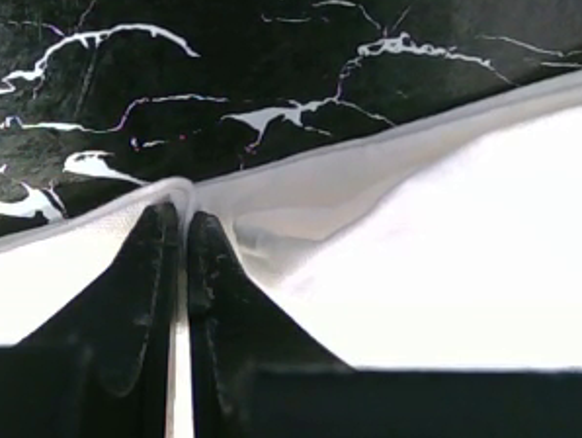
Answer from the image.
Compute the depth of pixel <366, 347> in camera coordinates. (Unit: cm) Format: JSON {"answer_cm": 18.0}
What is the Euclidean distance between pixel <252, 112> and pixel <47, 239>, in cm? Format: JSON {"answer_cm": 4.9}
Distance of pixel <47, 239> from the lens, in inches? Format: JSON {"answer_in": 5.9}
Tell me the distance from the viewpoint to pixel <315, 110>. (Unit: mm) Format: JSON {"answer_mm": 149}
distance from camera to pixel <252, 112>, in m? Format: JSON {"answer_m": 0.146}
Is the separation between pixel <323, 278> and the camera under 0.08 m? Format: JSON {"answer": false}
